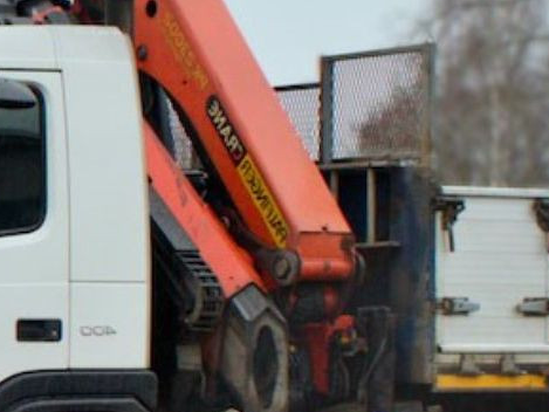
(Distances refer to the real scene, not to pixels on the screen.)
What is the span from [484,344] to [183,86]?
77.8 inches

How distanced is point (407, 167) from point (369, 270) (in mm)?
555

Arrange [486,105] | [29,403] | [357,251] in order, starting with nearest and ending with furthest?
[29,403] < [357,251] < [486,105]

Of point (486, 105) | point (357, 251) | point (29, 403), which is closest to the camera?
point (29, 403)

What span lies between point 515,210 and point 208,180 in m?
1.57

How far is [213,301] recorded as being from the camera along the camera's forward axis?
8.18m

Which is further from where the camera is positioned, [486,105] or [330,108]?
[486,105]

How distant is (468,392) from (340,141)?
153 cm

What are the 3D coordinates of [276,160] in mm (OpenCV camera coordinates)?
(11, -217, 8610)

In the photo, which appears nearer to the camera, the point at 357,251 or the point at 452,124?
the point at 357,251

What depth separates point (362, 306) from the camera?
9.00 m

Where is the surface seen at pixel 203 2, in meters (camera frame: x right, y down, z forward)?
(-0.35, -0.99, 8.75)

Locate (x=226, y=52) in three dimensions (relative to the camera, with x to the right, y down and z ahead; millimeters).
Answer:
(-233, -748, 8707)

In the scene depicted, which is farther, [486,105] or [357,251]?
[486,105]

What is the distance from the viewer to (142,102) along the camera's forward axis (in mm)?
8824

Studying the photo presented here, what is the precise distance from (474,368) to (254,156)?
1.55 metres

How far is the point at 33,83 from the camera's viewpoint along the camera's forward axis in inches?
307

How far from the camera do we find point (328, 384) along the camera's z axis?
29.1 ft

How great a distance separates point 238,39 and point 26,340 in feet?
6.73

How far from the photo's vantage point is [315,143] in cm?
974

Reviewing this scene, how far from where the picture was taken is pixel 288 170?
28.3 ft

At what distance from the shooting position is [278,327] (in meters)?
8.36

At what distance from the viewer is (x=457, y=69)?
154 ft
